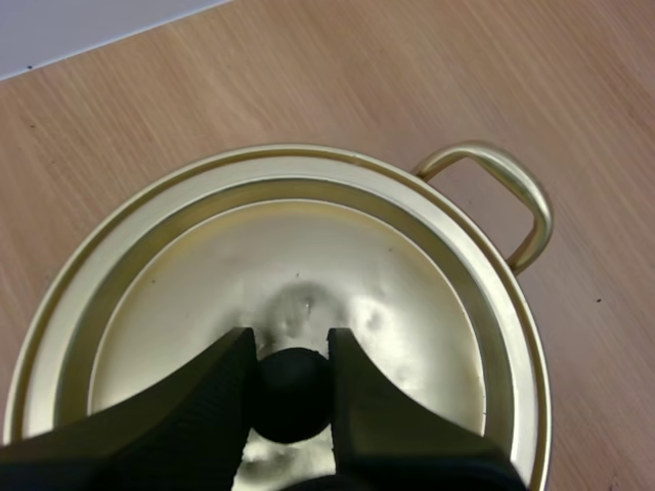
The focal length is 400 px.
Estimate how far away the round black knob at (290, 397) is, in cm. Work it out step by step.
Actual size ≈ 2.5 cm
Endpoints: (290, 349), (290, 442)
Size in pixels = 442 - 349 = 93 px
Depth = focal length × actual size / size in pixels = 400 × 2.5 / 93 = 10.8 cm
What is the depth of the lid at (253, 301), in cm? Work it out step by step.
Actual size ≈ 16.3 cm
Endpoints: (52, 284), (534, 326)
Size in pixels = √((534 - 52)² + (326 - 284)²) = 484 px
Depth = focal length × actual size / size in pixels = 400 × 16.3 / 484 = 13.5 cm
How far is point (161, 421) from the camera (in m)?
0.066
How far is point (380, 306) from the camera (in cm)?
14.2
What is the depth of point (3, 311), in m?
0.193
